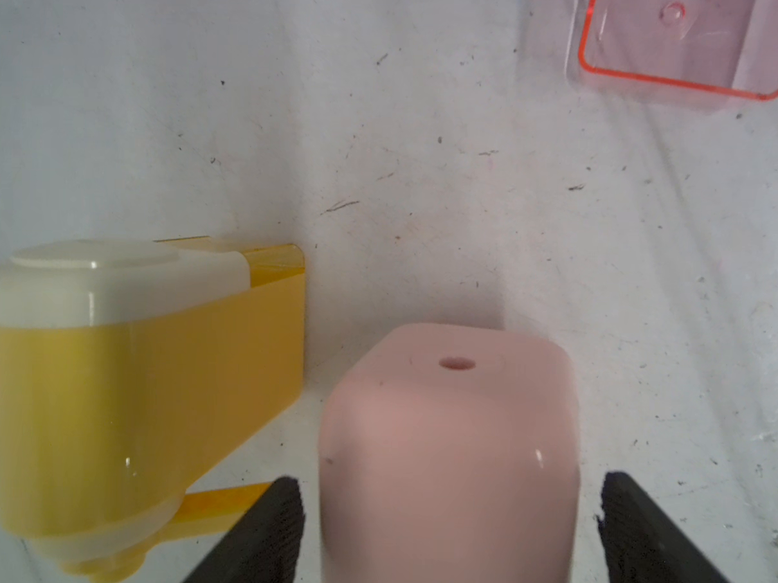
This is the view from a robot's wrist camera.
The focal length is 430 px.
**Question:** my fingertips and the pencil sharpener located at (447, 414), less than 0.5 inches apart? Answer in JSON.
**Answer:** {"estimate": false}

